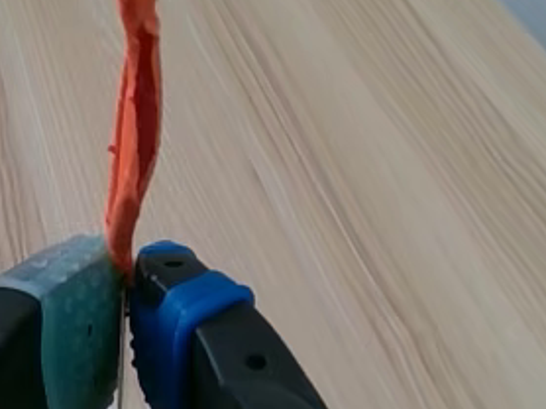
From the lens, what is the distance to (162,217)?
47.0cm

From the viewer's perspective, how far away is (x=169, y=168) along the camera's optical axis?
496 millimetres

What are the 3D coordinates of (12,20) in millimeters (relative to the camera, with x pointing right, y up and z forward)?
(-196, 138, 569)

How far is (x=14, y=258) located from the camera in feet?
1.452

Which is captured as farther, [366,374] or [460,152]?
[460,152]

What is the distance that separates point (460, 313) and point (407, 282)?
35 millimetres

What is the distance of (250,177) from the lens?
0.497 meters

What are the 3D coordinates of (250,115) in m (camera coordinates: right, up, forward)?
(-0.016, 0.061, 0.531)

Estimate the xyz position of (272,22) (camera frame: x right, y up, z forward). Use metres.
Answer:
(-0.002, 0.137, 0.593)

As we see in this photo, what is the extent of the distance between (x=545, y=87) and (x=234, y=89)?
0.224 m

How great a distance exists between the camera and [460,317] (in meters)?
0.448

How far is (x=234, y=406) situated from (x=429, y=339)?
37.2 cm

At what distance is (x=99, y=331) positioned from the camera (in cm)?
11.6

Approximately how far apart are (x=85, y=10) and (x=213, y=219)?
0.713ft

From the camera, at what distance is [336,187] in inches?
19.65

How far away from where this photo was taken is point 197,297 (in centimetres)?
10.1

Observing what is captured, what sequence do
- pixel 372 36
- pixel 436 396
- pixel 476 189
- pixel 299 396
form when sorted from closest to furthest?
pixel 299 396
pixel 436 396
pixel 476 189
pixel 372 36

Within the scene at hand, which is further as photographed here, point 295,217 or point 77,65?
point 77,65

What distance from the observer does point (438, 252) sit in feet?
1.558

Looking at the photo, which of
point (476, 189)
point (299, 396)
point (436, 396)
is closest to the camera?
point (299, 396)

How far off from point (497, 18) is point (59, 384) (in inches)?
22.82

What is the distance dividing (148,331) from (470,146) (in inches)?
17.78

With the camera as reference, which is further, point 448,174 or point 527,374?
point 448,174
